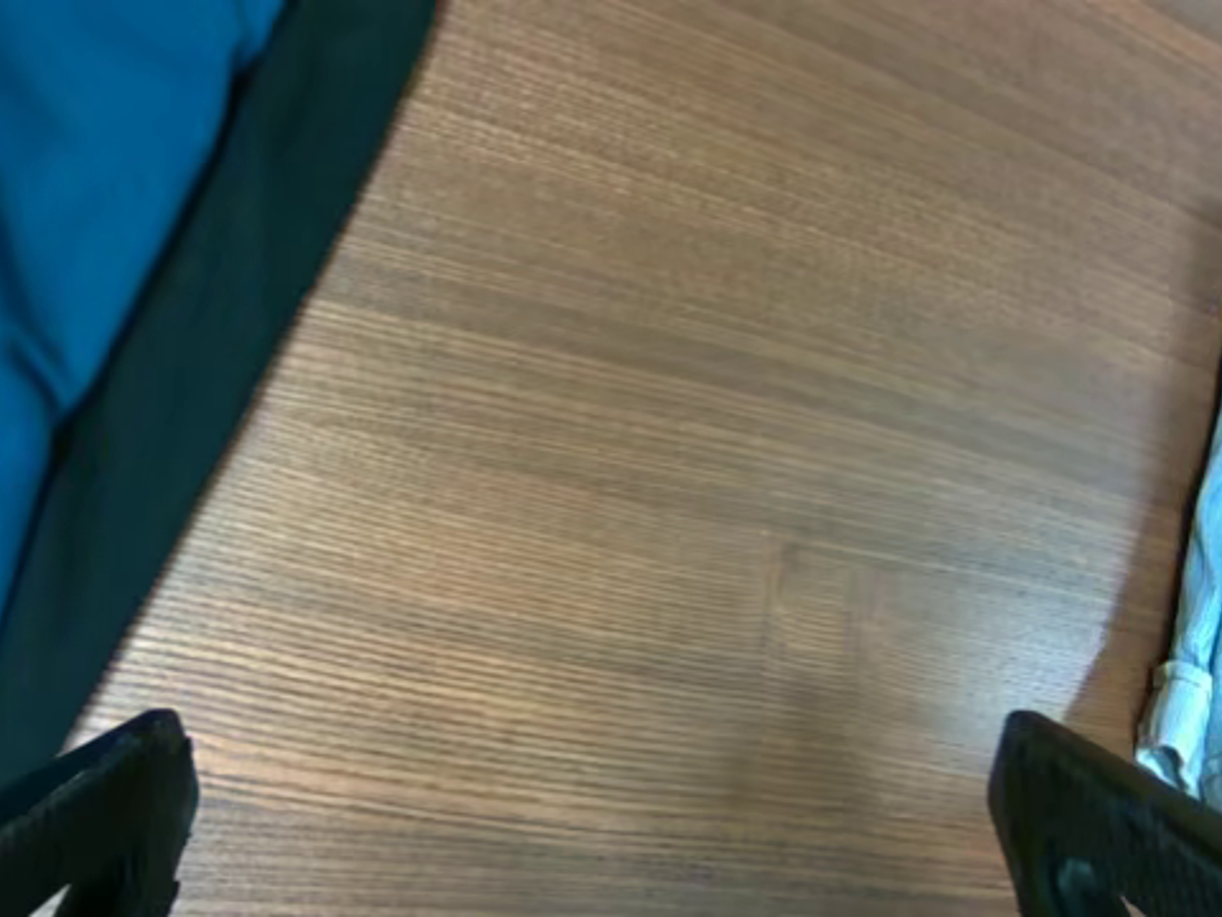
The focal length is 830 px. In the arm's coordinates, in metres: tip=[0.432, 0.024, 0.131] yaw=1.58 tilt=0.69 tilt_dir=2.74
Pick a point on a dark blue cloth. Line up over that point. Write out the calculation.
Dark blue cloth: pixel (1, 126)
Where the gripper would land: (432, 663)
Gap right in the picture ≈ -0.112 m
Gap up in the picture ≈ 0.131 m
Picture right, in the arm's axes = (cos(yaw), sin(yaw)) = (cos(1.58), sin(1.58)) = (-0.009, 1.000)
Picture up, in the arm's axes = (-sin(yaw), cos(yaw)) = (-1.000, -0.009)
Move = gap right * picture right + gap up * picture up = -0.112 * (-0.009, 1.000) + 0.131 * (-1.000, -0.009) = (-0.130, -0.113) m
Target = tip + move = (0.432, 0.024) + (-0.130, -0.113) = (0.302, -0.089) m
Distance to move = sqrt((-0.130)^2 + (-0.113)^2) = 0.172 m
Lined up already (within 0.02 m)? 0.172 >= 0.02, so no
